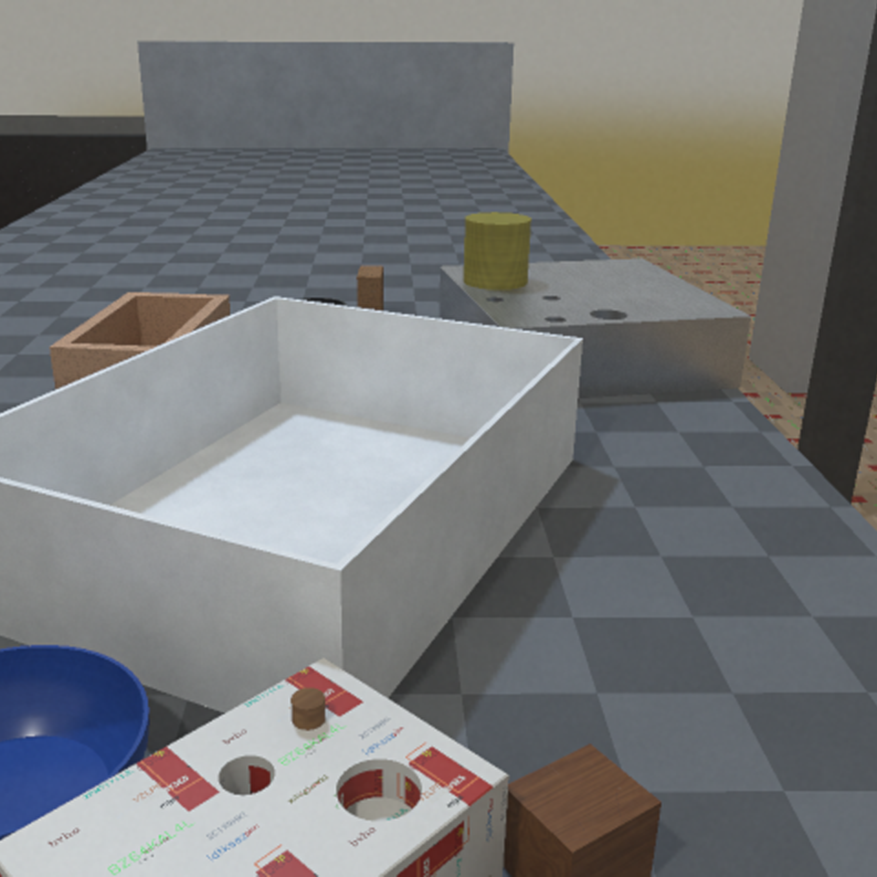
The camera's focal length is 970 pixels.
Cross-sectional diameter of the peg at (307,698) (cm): 1.0 cm
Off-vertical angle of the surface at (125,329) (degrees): 0 degrees
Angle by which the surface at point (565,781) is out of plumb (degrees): 90 degrees
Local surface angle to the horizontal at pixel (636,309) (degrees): 0 degrees
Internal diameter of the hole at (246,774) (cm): 1.5 cm
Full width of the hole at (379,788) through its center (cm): 2.3 cm
